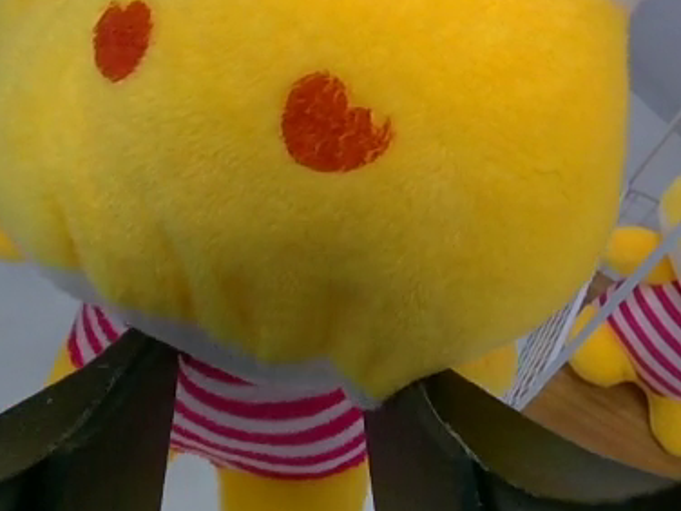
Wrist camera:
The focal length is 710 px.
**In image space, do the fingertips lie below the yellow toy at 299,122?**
Yes

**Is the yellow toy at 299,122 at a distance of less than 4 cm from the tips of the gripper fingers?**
No

